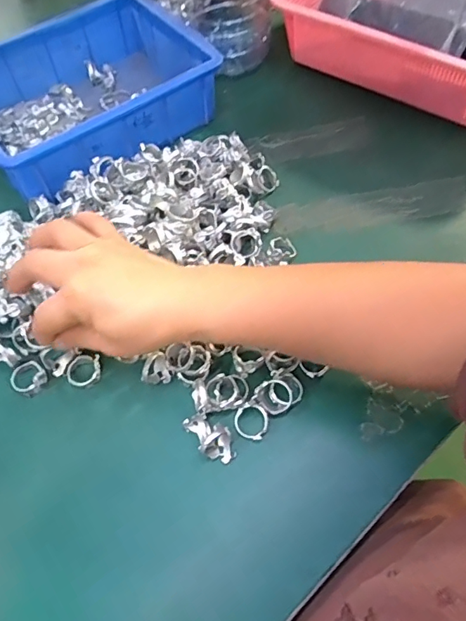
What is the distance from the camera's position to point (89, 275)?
0.951ft

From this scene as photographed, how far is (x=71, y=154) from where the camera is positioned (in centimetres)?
44.0

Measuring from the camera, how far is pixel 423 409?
357 millimetres

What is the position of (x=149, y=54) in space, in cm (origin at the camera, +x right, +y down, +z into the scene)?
(-10.0, -30.6, 56.3)

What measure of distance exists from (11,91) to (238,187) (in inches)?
11.16

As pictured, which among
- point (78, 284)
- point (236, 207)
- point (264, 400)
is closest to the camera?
point (78, 284)

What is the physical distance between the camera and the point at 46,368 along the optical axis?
370 millimetres

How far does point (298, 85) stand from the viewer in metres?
0.559

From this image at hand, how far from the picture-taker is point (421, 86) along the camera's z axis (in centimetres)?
48.0

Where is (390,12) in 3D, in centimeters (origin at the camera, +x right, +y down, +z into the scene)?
(16.2, -30.7, 48.5)

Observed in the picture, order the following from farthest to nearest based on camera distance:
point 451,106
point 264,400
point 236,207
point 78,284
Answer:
point 451,106 → point 236,207 → point 264,400 → point 78,284

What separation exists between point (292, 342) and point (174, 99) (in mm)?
303

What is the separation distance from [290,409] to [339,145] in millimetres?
315

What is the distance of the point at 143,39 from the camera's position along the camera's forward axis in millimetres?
556

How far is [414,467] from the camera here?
0.341 meters

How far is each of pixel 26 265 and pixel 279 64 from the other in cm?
41.3

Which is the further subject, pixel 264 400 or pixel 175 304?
pixel 264 400

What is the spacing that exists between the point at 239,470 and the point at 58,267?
0.614ft

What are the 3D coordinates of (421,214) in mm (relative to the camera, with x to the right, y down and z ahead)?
(181, -92, 452)

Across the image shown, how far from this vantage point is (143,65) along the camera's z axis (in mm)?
566

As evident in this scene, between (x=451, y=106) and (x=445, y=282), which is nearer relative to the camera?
(x=445, y=282)

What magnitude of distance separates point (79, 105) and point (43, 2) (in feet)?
1.015

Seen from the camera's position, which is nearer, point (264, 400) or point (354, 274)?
point (354, 274)
